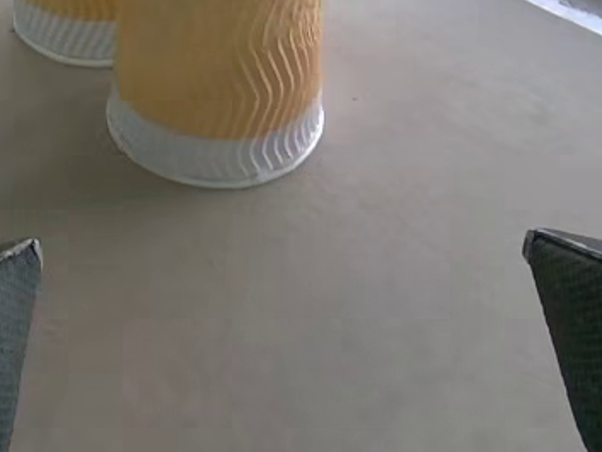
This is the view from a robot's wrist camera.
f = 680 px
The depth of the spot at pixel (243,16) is 169 mm.
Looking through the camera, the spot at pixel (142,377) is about 159 mm away.
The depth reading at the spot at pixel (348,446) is 156 mm.
